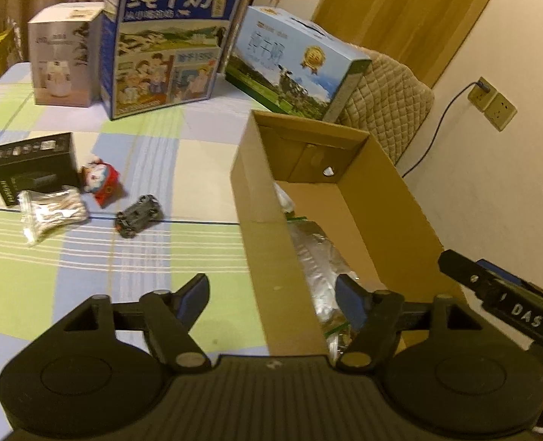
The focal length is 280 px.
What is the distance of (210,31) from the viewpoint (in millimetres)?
415

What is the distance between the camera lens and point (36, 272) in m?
0.248

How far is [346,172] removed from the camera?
1.647ft

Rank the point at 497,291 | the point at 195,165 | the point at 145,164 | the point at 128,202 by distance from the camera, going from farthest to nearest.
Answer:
1. the point at 195,165
2. the point at 145,164
3. the point at 128,202
4. the point at 497,291

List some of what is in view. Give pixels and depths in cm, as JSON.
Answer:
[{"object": "toy car", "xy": [139, 215], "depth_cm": 33.2}, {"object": "white box", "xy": [66, 54], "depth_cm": 32.3}, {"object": "black box", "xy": [33, 166], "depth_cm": 25.5}, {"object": "open cardboard box", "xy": [390, 198], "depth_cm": 40.2}, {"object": "silver foil bag", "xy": [318, 266], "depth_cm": 32.7}, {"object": "red figurine", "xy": [101, 181], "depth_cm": 31.4}]

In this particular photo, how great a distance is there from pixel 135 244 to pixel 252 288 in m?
0.158

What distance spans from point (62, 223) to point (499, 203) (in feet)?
3.112

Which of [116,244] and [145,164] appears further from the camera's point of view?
[145,164]

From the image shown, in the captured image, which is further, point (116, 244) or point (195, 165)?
point (195, 165)

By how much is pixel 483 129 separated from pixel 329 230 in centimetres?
62.3

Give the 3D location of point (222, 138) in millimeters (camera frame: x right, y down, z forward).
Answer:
(-90, -150, 499)

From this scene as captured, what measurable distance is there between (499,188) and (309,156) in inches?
23.24

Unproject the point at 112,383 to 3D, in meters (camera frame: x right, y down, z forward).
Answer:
(-0.035, 0.036, 0.047)

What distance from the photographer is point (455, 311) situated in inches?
3.09

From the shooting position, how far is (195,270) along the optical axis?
337 millimetres

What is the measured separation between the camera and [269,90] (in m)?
0.581

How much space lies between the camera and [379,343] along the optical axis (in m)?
0.067

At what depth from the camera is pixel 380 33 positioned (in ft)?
1.989
